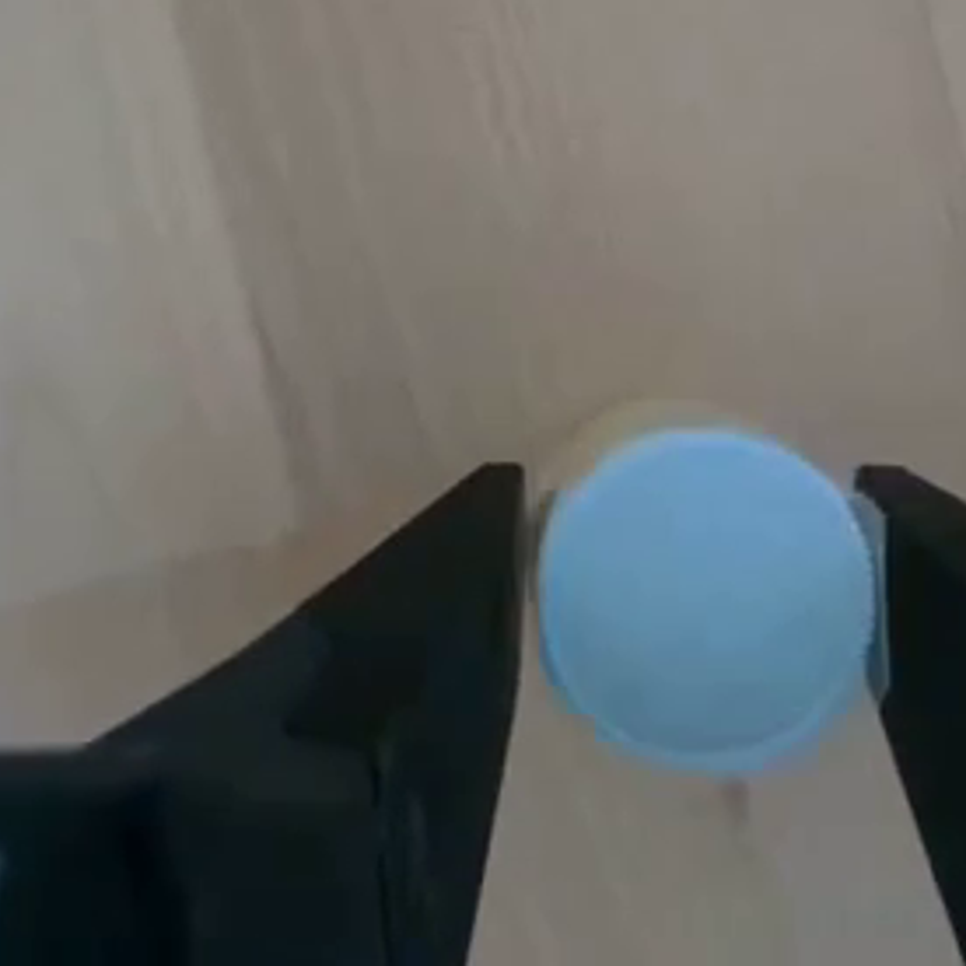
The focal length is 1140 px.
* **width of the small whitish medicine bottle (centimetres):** 2.6
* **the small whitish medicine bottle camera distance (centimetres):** 8.6
